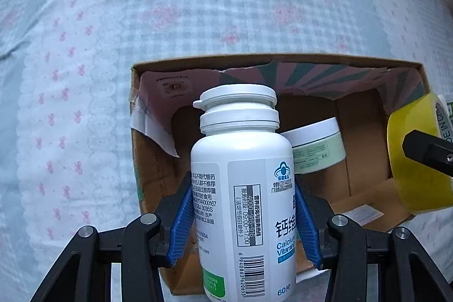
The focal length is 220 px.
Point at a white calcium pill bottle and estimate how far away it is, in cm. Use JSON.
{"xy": [241, 164], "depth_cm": 8.2}
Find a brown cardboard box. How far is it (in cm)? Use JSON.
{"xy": [361, 180], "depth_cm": 26.0}
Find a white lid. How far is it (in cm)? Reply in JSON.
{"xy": [309, 133], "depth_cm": 19.1}
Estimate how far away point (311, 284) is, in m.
0.224
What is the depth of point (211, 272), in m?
0.080
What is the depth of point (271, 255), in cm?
7.8
